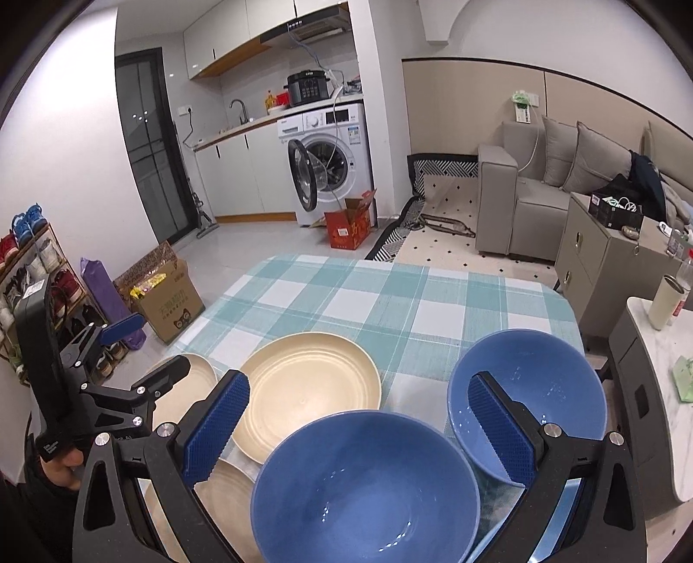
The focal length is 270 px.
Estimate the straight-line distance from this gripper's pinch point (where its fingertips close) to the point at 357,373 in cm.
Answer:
21.0

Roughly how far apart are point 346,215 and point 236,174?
4.287 feet

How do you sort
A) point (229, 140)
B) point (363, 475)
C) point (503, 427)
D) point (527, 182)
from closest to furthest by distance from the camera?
point (503, 427)
point (363, 475)
point (527, 182)
point (229, 140)

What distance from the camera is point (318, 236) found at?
176.1 cm

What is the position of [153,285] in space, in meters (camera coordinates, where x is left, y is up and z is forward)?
(0.962, 0.065, 0.972)

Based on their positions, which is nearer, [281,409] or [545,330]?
[281,409]

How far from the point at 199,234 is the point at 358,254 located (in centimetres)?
177.6

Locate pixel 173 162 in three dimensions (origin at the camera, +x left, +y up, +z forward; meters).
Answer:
(1.761, 1.300, 1.800)

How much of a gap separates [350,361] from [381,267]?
0.793ft

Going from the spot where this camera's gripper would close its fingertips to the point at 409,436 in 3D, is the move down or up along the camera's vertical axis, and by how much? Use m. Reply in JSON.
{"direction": "down", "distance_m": 0.076}

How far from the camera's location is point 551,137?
1066mm

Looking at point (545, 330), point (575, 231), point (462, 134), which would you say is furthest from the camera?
point (462, 134)

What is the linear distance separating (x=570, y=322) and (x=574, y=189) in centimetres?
136.1

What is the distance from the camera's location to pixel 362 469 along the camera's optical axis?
0.214 metres

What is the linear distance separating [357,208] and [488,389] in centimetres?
144.2

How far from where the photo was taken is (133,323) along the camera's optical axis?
20.3cm

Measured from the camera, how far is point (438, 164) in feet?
5.758

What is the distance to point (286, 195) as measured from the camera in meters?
1.926

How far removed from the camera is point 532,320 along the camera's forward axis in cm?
36.1

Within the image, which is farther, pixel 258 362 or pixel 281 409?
pixel 258 362

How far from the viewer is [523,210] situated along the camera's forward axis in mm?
1052

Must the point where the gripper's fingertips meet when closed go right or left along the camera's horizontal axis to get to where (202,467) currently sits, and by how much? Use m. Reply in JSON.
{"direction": "left", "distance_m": 0.052}

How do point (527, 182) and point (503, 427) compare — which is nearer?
point (503, 427)

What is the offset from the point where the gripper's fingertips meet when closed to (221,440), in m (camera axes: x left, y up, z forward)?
(0.051, -0.015, -0.051)

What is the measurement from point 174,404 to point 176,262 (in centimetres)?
112.5

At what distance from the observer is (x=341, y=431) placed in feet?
0.676

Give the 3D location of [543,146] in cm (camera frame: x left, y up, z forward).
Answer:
(-120.9, 100.4, 120.2)
